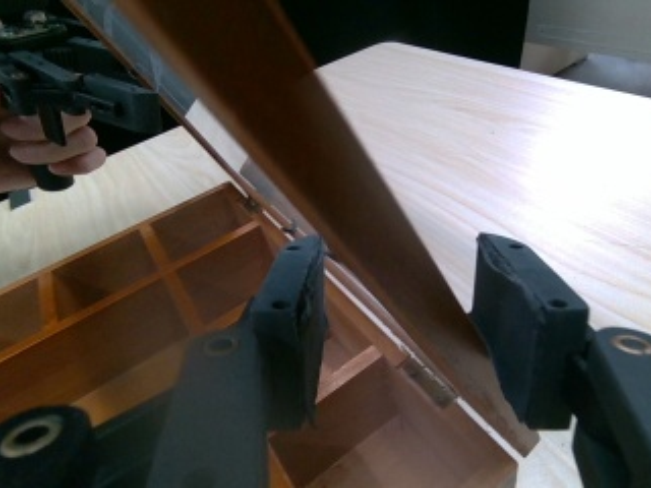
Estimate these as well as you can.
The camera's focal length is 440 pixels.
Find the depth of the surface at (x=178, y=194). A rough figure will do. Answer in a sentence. The z-distance from the camera to the surface at (x=178, y=194) is 444 mm.
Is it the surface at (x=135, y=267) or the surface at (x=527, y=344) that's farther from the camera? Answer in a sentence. Seen from the camera, of the surface at (x=135, y=267) and the surface at (x=527, y=344) the further one is the surface at (x=135, y=267).
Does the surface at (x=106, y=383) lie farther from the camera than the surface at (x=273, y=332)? Yep
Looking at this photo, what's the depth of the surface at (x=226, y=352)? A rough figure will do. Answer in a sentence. The surface at (x=226, y=352) lies at roughly 68 mm from the camera.
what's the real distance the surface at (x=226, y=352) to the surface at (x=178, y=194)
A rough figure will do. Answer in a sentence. The surface at (x=178, y=194) lies at a distance from the surface at (x=226, y=352) of about 403 mm.
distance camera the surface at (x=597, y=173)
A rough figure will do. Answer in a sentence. The distance from the camera to the surface at (x=597, y=173) comes out to 320 mm.
